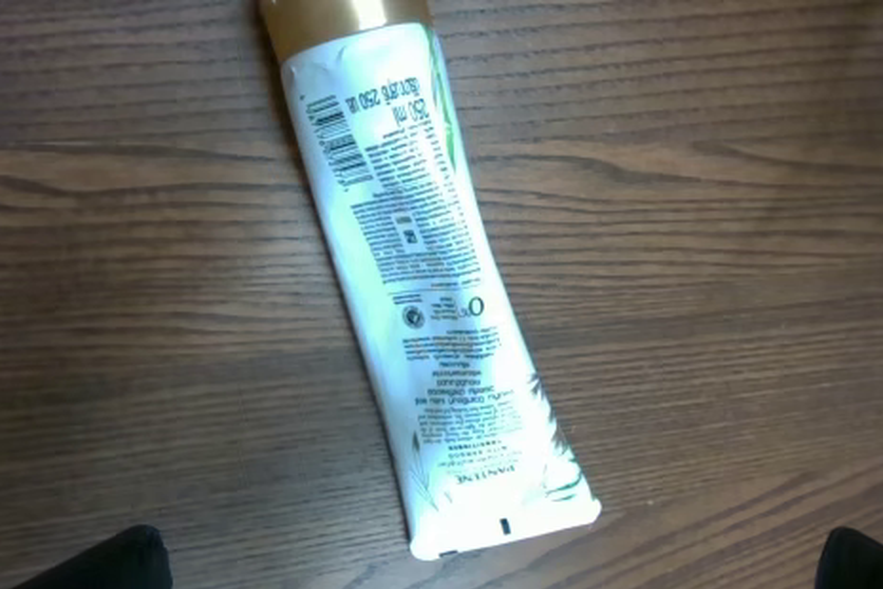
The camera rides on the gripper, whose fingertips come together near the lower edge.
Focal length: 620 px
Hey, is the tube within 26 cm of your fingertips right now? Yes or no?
Yes.
